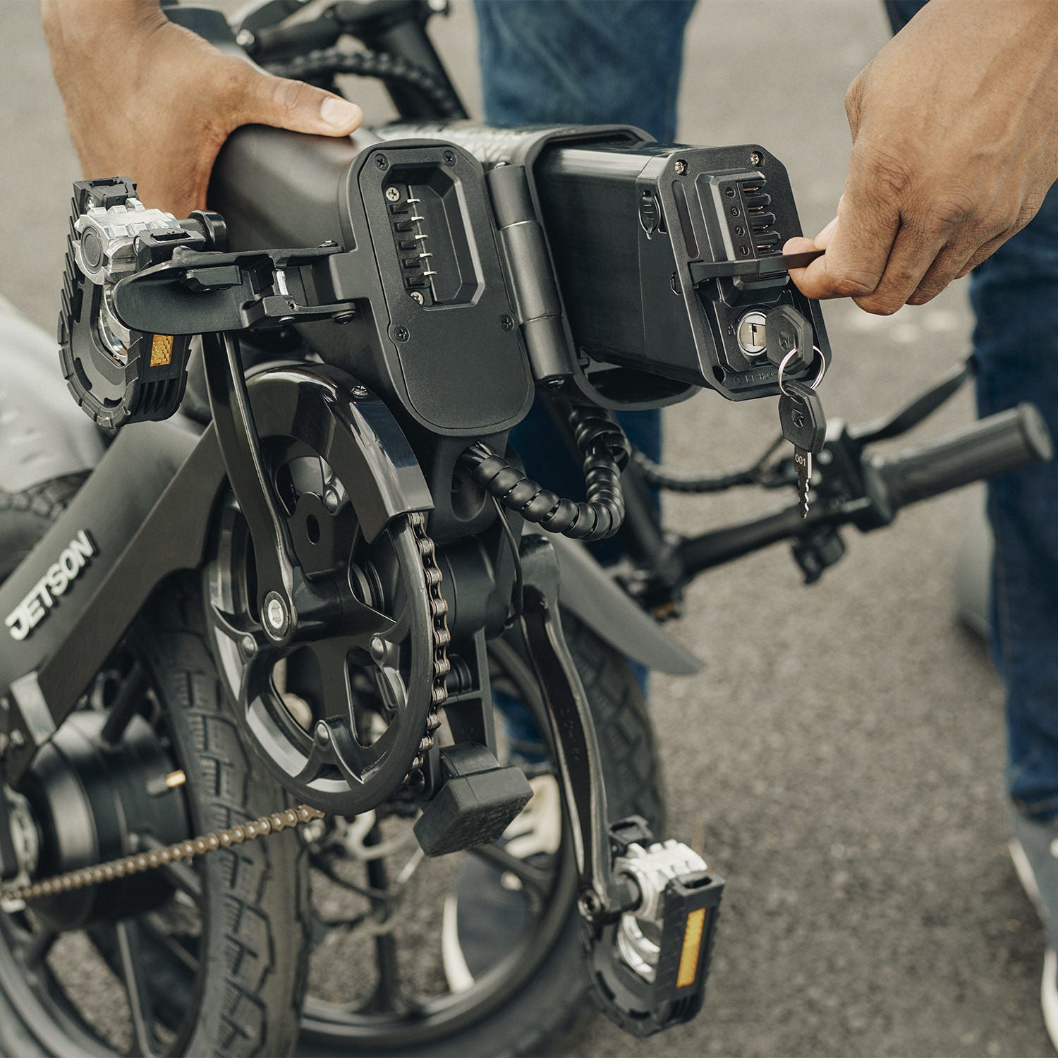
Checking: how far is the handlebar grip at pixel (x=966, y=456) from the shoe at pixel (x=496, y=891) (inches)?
15.5 inches

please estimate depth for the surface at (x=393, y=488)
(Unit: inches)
29.1 inches

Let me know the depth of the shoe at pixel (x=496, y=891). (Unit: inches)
47.6 inches

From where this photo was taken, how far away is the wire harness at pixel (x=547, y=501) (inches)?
29.6 inches

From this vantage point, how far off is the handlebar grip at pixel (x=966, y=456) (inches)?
43.3 inches

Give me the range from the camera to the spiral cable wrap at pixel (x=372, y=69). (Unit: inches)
39.4 inches

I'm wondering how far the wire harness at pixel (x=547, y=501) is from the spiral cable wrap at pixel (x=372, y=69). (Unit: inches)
13.7 inches

